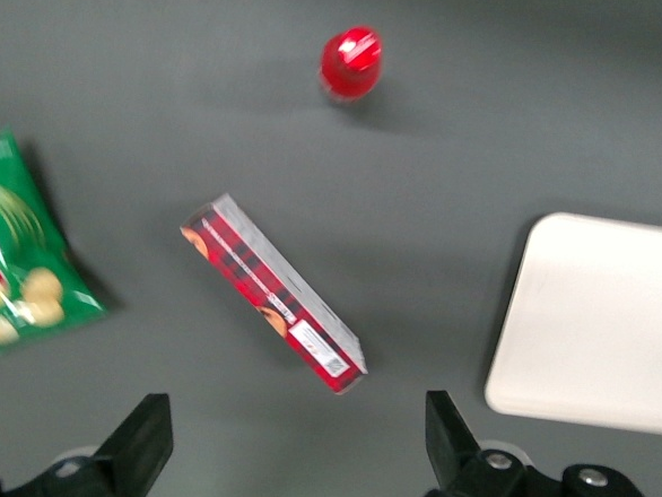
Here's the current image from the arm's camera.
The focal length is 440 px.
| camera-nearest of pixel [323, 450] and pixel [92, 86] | pixel [92, 86] |
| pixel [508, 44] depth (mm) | 469 |
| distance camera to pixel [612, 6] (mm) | 465 |
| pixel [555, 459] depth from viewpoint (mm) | 597 |
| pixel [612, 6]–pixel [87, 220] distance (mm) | 615 |
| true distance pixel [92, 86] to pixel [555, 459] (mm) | 738 |
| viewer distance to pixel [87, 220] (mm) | 492 |
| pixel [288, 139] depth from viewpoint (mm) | 483 |
